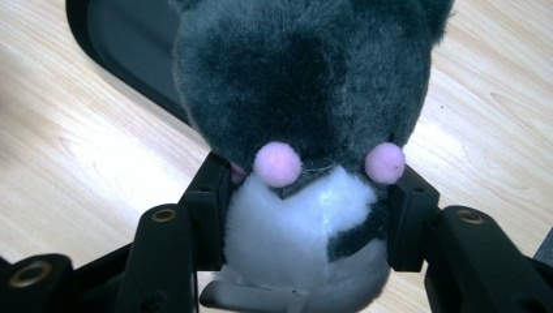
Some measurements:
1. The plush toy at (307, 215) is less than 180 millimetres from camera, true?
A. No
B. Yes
B. Yes
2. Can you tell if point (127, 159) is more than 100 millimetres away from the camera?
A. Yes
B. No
A. Yes
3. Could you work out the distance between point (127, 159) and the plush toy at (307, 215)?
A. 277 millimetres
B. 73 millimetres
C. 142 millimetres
A. 277 millimetres
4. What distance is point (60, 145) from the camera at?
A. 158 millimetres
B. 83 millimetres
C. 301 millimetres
C. 301 millimetres
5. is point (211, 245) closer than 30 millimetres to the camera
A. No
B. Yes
A. No
